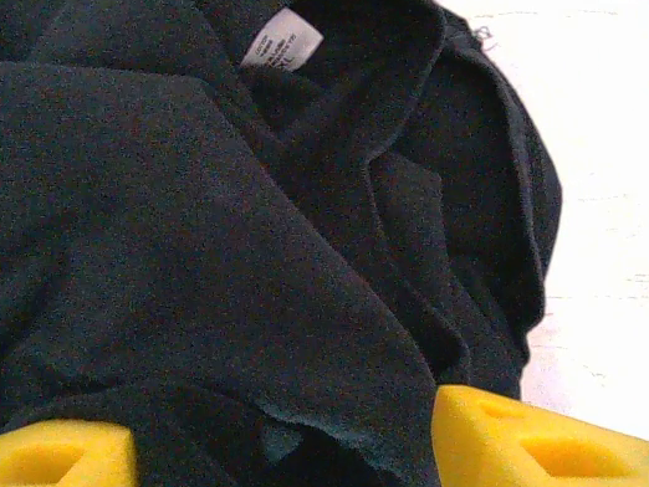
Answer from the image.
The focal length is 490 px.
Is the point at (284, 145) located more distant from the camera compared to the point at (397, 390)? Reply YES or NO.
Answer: YES
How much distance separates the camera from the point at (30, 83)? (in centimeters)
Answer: Approximately 11.7 cm
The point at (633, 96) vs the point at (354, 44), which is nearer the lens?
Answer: The point at (354, 44)
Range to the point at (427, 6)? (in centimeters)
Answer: Approximately 15.4 cm
